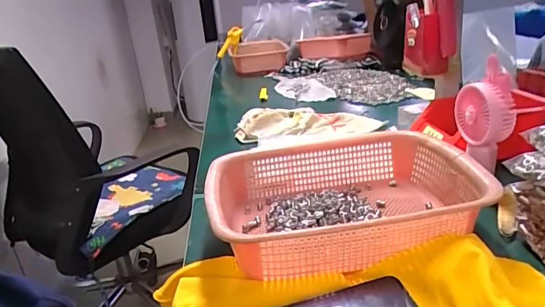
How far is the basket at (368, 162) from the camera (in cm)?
49.0
